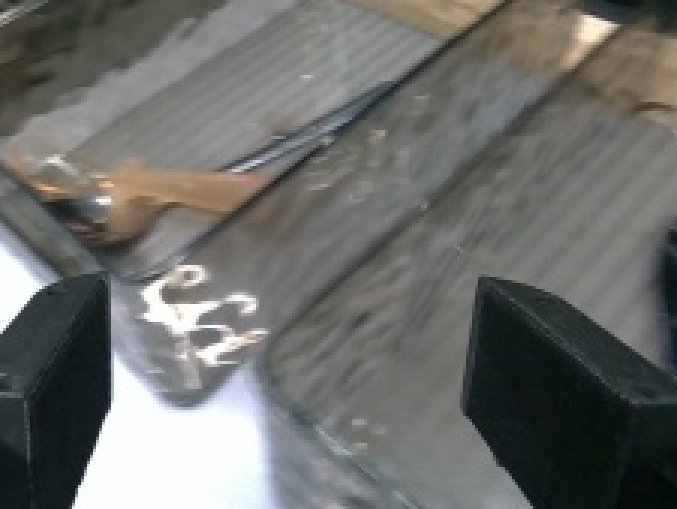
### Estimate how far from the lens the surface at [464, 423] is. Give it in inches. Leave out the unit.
8.8

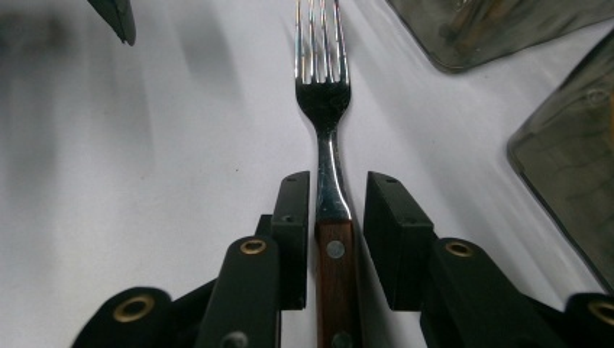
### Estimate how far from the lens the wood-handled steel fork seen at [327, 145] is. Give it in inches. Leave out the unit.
5.0

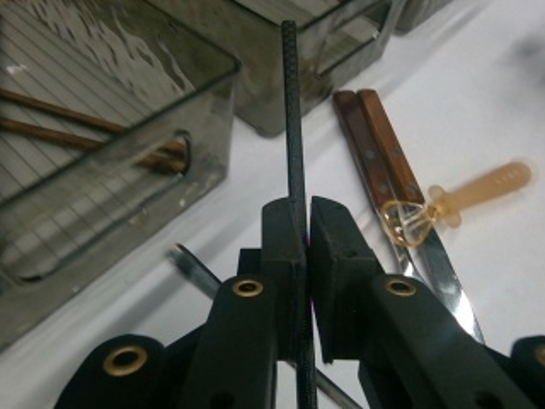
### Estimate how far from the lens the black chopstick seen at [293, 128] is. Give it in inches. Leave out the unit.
5.2

